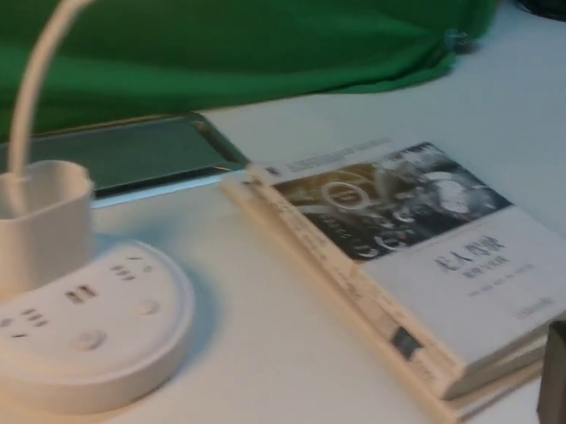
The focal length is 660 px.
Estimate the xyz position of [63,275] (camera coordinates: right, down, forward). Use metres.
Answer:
(-0.139, 0.040, 0.441)

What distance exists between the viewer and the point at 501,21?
102.8 cm

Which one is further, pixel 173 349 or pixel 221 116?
pixel 221 116

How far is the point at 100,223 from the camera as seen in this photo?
1.764 feet

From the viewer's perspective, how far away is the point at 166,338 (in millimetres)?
415

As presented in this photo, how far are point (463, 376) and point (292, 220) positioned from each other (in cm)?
17.7

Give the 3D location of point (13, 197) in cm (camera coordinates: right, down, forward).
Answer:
(-16.2, -0.9, 42.2)

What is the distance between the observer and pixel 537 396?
0.447m

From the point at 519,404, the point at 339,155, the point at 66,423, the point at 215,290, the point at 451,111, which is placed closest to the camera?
the point at 66,423

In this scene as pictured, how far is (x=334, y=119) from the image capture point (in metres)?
0.710

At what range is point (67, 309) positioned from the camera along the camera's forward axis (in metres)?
0.421

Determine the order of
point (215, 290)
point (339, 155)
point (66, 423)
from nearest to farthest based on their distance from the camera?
point (66, 423) → point (215, 290) → point (339, 155)

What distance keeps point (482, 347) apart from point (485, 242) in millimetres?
116

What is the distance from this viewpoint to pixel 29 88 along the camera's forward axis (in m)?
0.424

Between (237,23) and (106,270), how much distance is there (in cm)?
31.8

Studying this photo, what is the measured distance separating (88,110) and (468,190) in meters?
0.352

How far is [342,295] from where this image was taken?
1.620ft

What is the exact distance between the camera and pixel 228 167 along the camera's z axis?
614 mm

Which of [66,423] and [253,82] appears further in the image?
[253,82]

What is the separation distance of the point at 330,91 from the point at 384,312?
1.205 ft

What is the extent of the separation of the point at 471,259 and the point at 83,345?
279 mm

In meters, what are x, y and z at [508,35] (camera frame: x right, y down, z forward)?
(0.341, -0.270, 0.986)

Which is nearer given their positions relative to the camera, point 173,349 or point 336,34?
point 173,349
